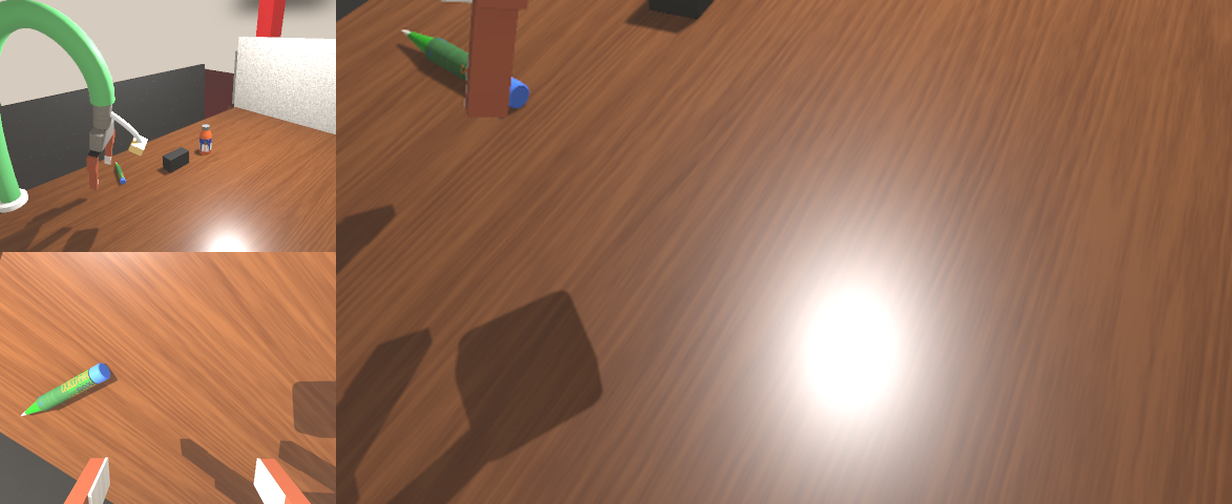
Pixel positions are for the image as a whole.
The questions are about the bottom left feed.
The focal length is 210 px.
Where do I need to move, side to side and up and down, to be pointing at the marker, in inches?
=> 4.4 in left; 1.1 in up
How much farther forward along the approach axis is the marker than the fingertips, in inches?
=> 3.6 in
